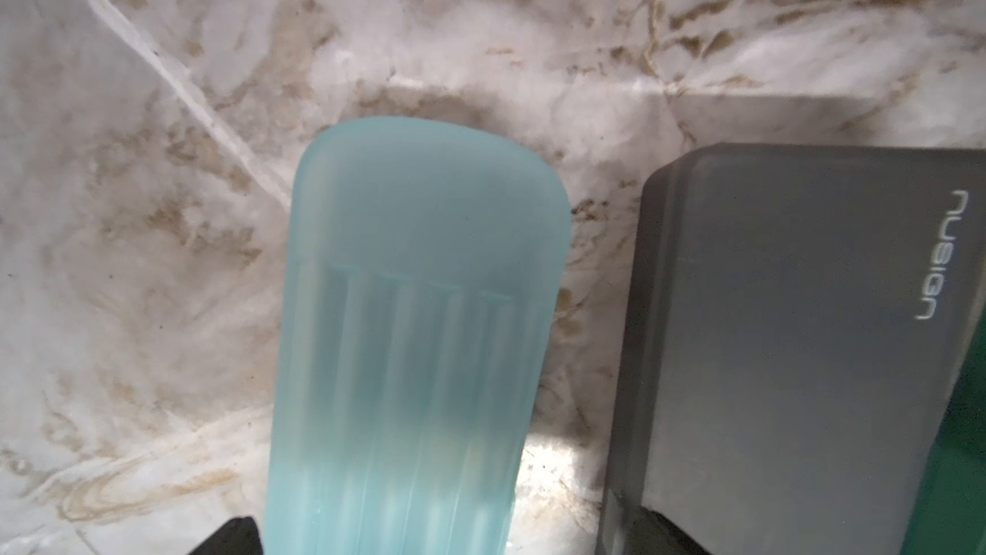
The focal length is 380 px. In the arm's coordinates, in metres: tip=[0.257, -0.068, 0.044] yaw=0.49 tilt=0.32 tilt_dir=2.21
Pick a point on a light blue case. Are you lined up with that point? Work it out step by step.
Light blue case: at (419, 475)
Going straight down, the gripper lands at: (449, 483)
Error right in the picture ≈ -0.009 m
Error up in the picture ≈ 0.002 m
Picture right, in the arm's axes = (cos(yaw), sin(yaw)) = (cos(0.49), sin(0.49)) = (0.882, 0.471)
Picture up, in the arm's axes = (-sin(yaw), cos(yaw)) = (-0.471, 0.882)
Move = error right * picture right + error up * picture up = -0.009 * (0.882, 0.471) + 0.002 * (-0.471, 0.882) = (-0.009, -0.002) m
Target = tip + move = (0.257, -0.068) + (-0.009, -0.002) = (0.248, -0.070) m
Length of the move = sqrt((-0.009)^2 + (-0.002)^2) = 0.009 m
Lined up (within 0.02 m)? 0.009 < 0.02, so yes
